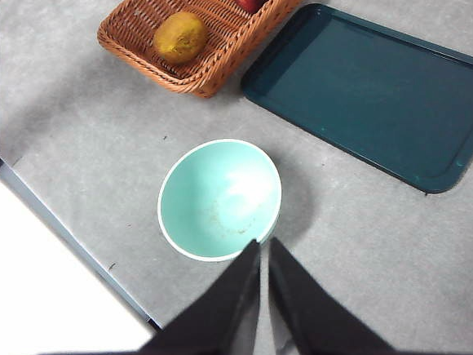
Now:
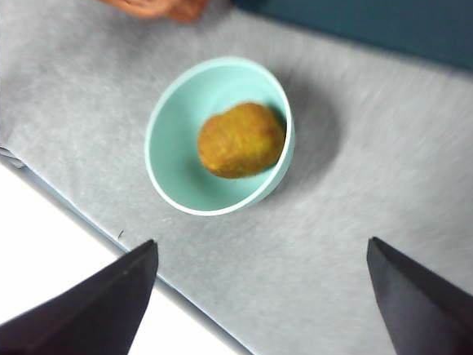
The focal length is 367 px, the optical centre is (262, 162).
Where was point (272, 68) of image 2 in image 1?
[268, 149]
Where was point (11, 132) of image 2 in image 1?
[20, 157]
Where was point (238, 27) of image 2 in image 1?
[244, 111]
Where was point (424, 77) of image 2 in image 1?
[380, 179]
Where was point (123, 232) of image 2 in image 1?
[115, 264]
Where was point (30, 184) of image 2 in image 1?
[30, 207]
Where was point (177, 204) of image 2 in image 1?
[179, 248]
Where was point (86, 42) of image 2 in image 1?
[110, 94]
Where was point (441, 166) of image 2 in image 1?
[385, 249]
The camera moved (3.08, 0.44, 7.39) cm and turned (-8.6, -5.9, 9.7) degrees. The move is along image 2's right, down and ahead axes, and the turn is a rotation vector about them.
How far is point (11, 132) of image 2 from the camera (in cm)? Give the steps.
In image 1: (20, 157)
Lens distortion: small
Corrected for the turn = (20, 157) rotated by (8.6, 5.9, -9.7) degrees = (68, 139)
Shift in x = 68 − 11 = 57 px
Pixels from centre = 68 − 262 = -194 px
Depth = (focal length × move right − pixels from centre × move ahead) / shift = (367 × 3.08 − (-194) × 7.39) / 57 = (1130.36 − (-1433.66)) / 57 = 2564.02 / 57 = 45.0 cm
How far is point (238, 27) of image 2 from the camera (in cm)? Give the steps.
In image 1: (244, 111)
Lens distortion: small
Corrected for the turn = (244, 111) rotated by (8.6, 5.9, -9.7) degrees = (268, 54)
Shift in x = 268 − 238 = 30 px
Pixels from centre = 268 − 262 = 6 px
Depth = (focal length × move right − pixels from centre × move ahead) / shift = (367 × 3.08 − 6 × 7.39) / 30 = (1130.36 − 44.34) / 30 = 1086.02 / 30 = 36.2 cm
